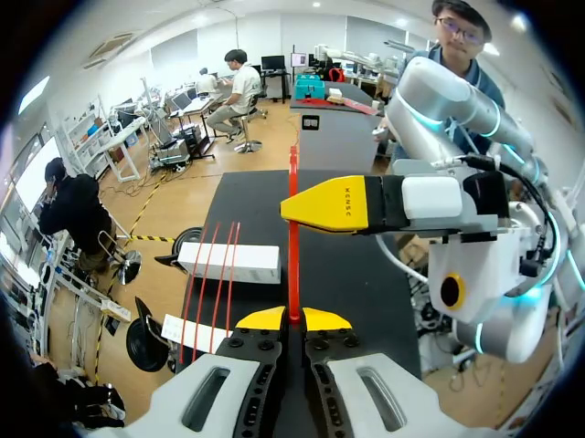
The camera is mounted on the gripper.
Input: Determine whether point (282, 173) is located at a distance greater than 2 meters from the camera. Write 1 for yes and 0 for no.
Output: 0
Input: Is the separation between point (182, 139) and the camera under 4 meters? Write 1 for yes and 0 for no.
Output: 1
Input: distance from camera to point (224, 91)?
Output: 3.42 meters
Input: Measure how far point (242, 101) and point (311, 72) are from each other.
Output: 2.47 meters
Input: Is point (245, 297) further back in the scene than point (311, 72)? Write 1 for yes and 0 for no.
Output: 0
Input: Say the depth of point (322, 113).
Output: 1.51 meters
Input: What's the camera's distance to point (242, 101)?
Output: 1.77 meters
Input: Distance between point (245, 297) and point (224, 91) please
Output: 4.63 meters
